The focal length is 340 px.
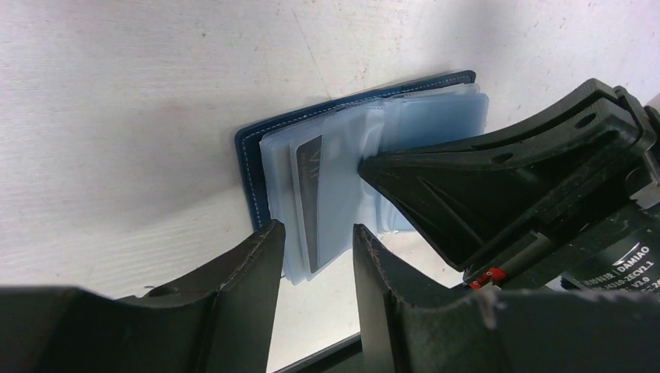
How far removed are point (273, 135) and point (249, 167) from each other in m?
0.02

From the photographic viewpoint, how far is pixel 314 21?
154 millimetres

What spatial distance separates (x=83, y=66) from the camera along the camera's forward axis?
117mm

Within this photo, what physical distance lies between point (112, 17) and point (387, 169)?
14.0 cm

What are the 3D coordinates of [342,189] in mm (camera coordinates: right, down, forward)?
(8, -1, 201)

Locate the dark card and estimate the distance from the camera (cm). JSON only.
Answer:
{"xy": [309, 179], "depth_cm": 18.2}

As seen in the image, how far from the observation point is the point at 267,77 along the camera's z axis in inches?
6.09

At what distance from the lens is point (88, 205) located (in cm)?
13.8

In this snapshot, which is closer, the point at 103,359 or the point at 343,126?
the point at 103,359

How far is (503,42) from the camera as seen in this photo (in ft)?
0.77

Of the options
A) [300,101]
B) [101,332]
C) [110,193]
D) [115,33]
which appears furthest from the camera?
[300,101]

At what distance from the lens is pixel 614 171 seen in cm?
12.5

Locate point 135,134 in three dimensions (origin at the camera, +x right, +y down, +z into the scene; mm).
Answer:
(-78, -23, 136)

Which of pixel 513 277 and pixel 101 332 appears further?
pixel 513 277

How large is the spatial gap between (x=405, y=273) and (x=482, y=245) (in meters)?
0.10

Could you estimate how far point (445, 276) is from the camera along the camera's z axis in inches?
14.03

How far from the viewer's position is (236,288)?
78 mm

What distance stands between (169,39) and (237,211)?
0.287 feet
